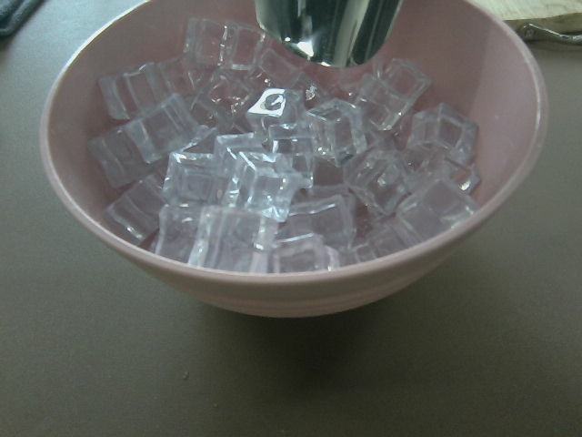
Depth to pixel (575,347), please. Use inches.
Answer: Estimated at 7.8in.
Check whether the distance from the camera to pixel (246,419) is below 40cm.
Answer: yes
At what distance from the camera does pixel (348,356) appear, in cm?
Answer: It's 20.0cm away.
